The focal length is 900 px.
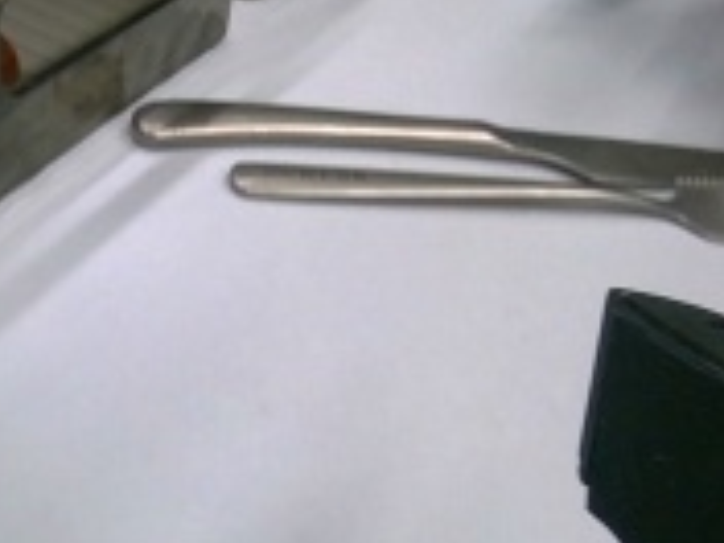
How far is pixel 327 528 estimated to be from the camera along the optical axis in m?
0.19

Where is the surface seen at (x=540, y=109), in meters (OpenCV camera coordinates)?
(0.057, -0.054, 0.318)

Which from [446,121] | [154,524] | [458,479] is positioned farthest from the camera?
[446,121]

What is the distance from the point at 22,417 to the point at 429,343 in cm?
10.1

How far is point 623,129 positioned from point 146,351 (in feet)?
0.61

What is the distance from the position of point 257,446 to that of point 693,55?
0.816 feet

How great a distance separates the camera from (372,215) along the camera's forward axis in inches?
10.22

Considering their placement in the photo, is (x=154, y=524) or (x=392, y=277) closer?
(x=154, y=524)

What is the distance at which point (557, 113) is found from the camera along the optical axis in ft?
1.04

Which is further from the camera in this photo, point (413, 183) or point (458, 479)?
point (413, 183)

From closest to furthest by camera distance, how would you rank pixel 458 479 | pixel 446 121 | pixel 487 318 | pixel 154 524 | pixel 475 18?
pixel 154 524, pixel 458 479, pixel 487 318, pixel 446 121, pixel 475 18

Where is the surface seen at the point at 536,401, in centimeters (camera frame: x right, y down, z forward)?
(4.0, 3.1, 22.7)

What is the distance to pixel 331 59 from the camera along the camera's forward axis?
0.31 meters

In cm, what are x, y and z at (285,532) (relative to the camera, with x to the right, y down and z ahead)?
(-1.6, 5.4, 18.5)

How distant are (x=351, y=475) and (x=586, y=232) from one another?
115mm

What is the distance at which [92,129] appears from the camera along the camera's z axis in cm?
25.1

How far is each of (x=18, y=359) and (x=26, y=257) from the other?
0.109 feet

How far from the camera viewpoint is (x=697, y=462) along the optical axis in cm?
8.9

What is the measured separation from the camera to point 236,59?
0.984 feet

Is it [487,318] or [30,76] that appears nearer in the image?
[30,76]

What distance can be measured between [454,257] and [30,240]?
0.377ft

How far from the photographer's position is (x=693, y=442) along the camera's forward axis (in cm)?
9.0

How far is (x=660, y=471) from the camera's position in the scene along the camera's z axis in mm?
94
